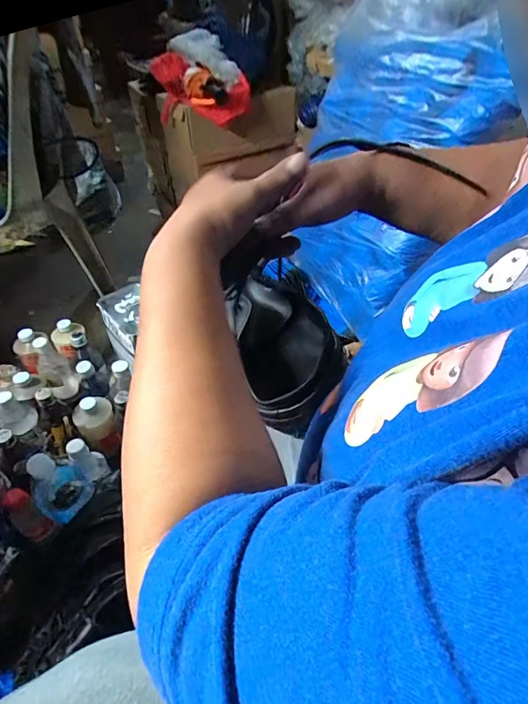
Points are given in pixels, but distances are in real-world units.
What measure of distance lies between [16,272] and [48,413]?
1.898ft

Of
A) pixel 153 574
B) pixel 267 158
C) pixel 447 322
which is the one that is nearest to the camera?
pixel 153 574

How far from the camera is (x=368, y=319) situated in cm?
77.5

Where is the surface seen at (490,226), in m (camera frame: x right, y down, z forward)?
(0.140, -0.078, 0.257)

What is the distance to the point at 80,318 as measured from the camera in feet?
4.197

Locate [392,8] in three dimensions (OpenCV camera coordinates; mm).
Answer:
(192, -513, 617)

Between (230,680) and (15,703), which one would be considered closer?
(230,680)

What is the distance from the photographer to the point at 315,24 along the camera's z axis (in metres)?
0.904

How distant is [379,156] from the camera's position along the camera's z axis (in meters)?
0.354

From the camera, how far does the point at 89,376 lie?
82.9 centimetres

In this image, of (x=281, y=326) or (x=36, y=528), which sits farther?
(x=36, y=528)

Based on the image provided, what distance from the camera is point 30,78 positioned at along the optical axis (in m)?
0.741

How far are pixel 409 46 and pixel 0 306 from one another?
113.3cm

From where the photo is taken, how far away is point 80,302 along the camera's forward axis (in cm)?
125.4

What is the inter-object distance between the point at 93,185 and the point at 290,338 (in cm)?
133.0

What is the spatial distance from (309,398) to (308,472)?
9.9cm

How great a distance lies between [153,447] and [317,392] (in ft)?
0.734

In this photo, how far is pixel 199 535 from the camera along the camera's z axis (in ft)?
0.511

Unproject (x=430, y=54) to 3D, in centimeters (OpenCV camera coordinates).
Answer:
(23.6, -42.3, 58.8)

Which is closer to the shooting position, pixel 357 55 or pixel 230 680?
pixel 230 680

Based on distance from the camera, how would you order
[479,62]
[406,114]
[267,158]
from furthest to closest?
[267,158] > [406,114] > [479,62]

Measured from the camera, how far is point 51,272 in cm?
121.7

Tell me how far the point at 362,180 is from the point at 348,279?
46.4 centimetres
